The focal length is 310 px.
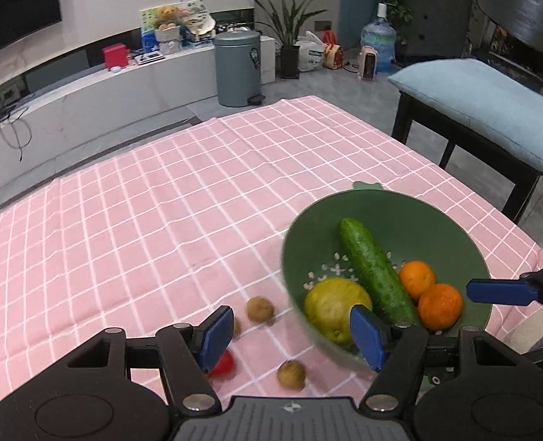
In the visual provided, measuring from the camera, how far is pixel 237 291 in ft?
1.055

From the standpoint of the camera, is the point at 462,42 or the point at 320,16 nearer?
the point at 320,16

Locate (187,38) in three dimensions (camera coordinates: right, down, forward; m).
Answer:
(-0.514, -1.085, 1.575)

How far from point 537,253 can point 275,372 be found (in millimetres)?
423

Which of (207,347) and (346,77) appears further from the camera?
(346,77)

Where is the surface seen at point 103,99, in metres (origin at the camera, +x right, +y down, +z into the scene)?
(-0.879, -0.636, 1.356)

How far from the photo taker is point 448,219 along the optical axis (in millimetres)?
283

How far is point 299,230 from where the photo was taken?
0.946ft

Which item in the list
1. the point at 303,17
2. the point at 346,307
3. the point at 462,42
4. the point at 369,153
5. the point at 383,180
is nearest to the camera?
the point at 346,307

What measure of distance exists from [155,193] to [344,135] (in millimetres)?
353

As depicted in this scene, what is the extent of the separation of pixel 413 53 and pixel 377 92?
3.181 feet

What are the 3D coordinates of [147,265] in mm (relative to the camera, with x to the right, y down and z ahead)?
(-148, 52, 348)

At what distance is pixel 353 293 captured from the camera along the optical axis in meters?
0.249

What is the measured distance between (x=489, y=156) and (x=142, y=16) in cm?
179.9

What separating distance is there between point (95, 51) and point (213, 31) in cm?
70.7

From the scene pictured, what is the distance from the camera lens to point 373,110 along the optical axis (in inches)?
64.53

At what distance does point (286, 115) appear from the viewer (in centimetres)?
61.8

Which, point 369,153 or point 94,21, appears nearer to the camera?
point 369,153

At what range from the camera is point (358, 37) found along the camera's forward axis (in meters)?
2.274

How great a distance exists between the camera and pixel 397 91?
1.849 metres

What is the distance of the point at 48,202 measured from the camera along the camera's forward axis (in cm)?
44.4

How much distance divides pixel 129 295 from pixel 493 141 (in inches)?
27.29

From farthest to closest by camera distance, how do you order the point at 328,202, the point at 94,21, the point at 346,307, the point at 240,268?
the point at 94,21 → the point at 240,268 → the point at 328,202 → the point at 346,307
